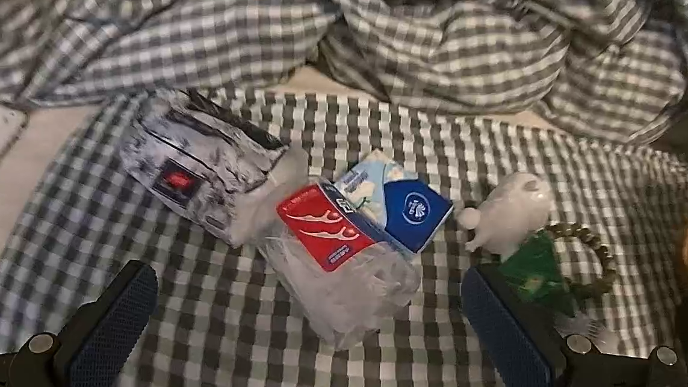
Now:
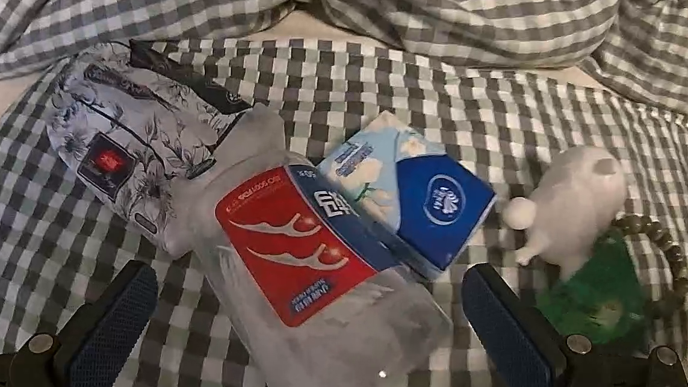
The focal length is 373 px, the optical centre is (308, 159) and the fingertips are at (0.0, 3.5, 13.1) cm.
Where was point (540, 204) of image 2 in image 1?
[484, 211]
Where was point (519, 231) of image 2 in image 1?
[469, 230]
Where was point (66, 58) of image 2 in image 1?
[122, 95]
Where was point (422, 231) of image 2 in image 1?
[401, 228]
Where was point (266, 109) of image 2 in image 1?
[293, 147]
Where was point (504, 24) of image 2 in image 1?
[466, 82]
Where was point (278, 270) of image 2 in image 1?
[319, 241]
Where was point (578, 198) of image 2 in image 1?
[511, 208]
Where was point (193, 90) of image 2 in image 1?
[243, 131]
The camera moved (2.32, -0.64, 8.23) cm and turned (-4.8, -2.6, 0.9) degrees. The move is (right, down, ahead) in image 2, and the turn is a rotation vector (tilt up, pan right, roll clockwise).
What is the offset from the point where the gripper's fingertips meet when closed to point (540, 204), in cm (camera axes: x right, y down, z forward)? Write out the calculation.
Same point in image 1: (484, 211)
Lens distortion: too large to triangulate
Depth ≈ 15.0 cm
Right of the camera ≈ 11.0 cm
Down from the camera ≈ 2.1 cm
From the fingertips = (right, down, depth) − fingertips = (11.0, 2.1, 15.0) − (0.0, 3.5, 13.1) = (11.0, -1.4, 1.9) cm
Between the fingers? no
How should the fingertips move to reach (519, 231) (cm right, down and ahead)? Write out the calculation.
Same point in image 1: (469, 230)
Lens distortion: large, but it has little effect on this depth
Corrected for the turn = (469, 230) rotated by (4.8, 2.6, -0.9) degrees = (488, 197)
Disparity in y = 197 − 231 = -34 px
Pixels from centre = 197 − 159 = 38 px
Depth = (focal length × move down − pixels from centre × move ahead) ÷ disparity = (373 × (-0.64) − 38 × 8.23) ÷ (-34) = (-238.72 − 312.74) ÷ (-34) = -551.46 ÷ (-34) = 16.2 cm
Right of the camera ≈ 10.6 cm
Down from the camera ≈ 3.6 cm
From the fingertips = (right, down, depth) − fingertips = (10.6, 3.6, 16.2) − (0.0, 3.5, 13.1) = (10.6, 0.1, 3.1) cm
Between the fingers? no
